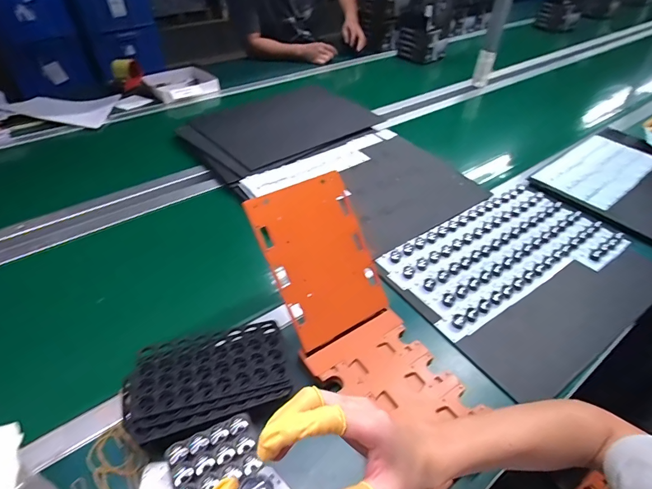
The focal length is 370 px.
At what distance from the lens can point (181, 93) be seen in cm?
119.6

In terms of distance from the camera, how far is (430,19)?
4.841ft

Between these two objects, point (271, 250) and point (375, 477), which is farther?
point (271, 250)

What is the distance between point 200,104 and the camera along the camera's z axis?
1.36m

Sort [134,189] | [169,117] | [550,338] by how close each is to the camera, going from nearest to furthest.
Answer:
[550,338] → [134,189] → [169,117]

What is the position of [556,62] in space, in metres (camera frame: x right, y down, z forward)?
(0.858, -0.677, 1.443)

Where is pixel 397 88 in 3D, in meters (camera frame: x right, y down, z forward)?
(0.314, -0.683, 1.682)

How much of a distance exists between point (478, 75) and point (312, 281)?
117.9 cm

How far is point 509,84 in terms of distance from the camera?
1.42 metres

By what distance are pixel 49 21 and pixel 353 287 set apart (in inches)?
83.74

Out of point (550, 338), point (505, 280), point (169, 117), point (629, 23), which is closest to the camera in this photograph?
point (550, 338)

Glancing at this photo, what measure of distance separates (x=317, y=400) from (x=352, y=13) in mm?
1652

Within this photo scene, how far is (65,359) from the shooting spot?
0.60 metres

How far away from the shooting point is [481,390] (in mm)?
557

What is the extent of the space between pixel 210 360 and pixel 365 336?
0.23m

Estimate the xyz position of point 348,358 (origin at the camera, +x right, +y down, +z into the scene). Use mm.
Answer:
(33, 168, 544)

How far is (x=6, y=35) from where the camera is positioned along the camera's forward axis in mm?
1784

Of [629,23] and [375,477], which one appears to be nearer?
[375,477]

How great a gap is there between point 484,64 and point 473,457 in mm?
1299

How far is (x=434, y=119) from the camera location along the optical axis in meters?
1.53

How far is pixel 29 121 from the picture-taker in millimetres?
1069

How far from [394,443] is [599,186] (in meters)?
0.89

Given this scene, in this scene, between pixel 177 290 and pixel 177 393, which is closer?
pixel 177 393
